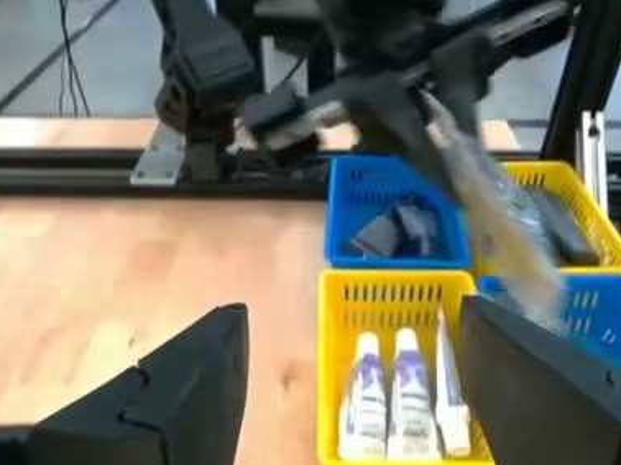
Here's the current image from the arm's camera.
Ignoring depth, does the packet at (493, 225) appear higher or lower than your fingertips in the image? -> higher
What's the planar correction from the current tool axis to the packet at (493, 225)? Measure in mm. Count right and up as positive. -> (77, -29)
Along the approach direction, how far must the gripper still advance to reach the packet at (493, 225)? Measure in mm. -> 130
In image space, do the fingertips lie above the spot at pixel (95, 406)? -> yes
